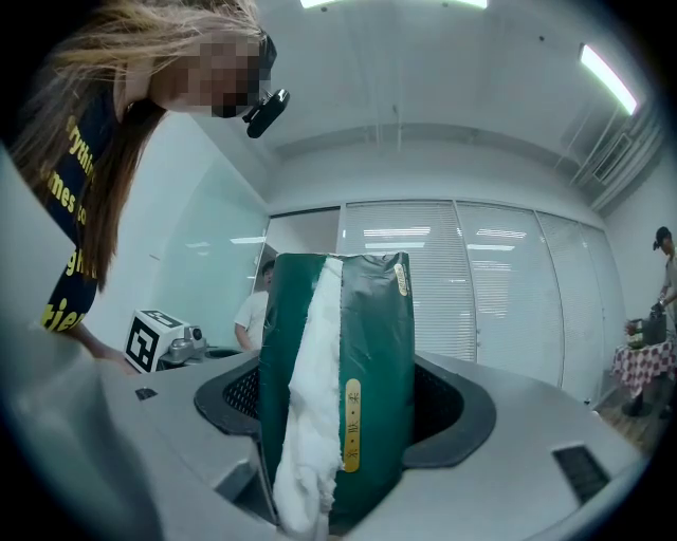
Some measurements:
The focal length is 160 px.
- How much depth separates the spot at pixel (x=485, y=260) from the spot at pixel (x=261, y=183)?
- 0.77 meters
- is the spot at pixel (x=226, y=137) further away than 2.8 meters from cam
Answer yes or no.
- no
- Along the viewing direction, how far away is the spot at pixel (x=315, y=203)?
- 1.62 meters
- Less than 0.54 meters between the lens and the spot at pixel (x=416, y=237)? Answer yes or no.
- no
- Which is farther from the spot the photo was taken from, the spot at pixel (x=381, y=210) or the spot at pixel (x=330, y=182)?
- the spot at pixel (x=330, y=182)
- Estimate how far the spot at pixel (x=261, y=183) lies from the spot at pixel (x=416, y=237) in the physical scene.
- 1.97 meters
